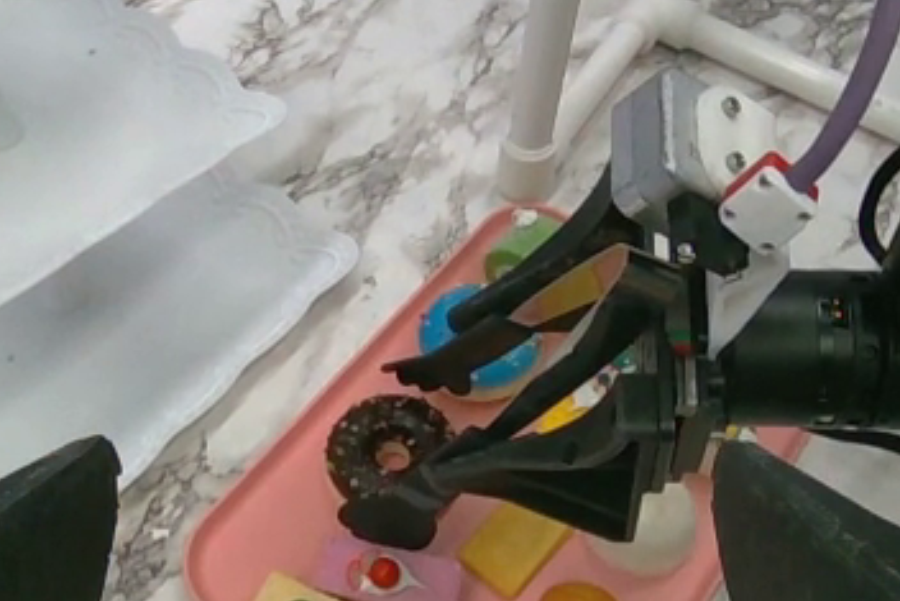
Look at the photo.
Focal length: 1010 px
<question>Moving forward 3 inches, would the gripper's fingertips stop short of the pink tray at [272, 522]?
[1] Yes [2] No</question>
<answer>1</answer>
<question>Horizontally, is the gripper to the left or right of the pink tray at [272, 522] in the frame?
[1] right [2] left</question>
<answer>1</answer>
